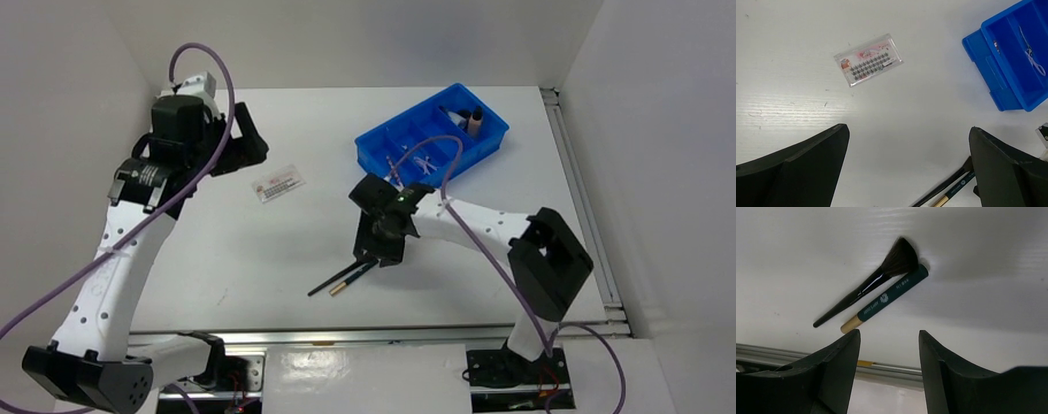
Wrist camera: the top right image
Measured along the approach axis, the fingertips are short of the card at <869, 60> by 26.1 centimeters.
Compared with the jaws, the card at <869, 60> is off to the left.
